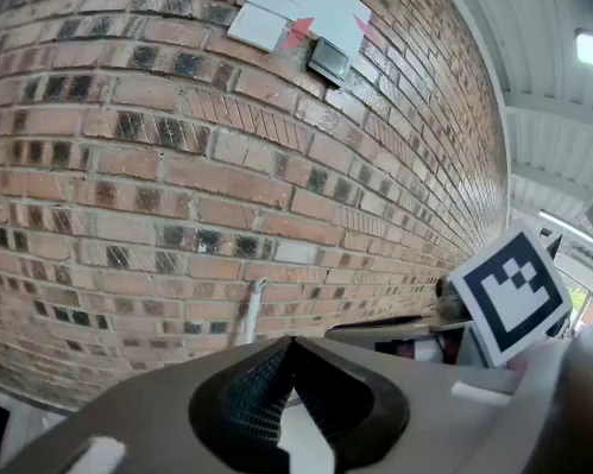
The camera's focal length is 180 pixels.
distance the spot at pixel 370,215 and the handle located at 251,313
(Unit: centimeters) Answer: approximately 43.1 cm
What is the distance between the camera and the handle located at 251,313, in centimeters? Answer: approximately 42.0 cm
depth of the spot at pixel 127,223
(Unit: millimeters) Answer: approximately 251 mm
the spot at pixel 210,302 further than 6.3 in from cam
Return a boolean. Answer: true
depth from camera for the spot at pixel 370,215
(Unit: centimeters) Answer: approximately 51.4 cm
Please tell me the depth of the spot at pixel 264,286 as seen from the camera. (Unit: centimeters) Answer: approximately 43.3 cm
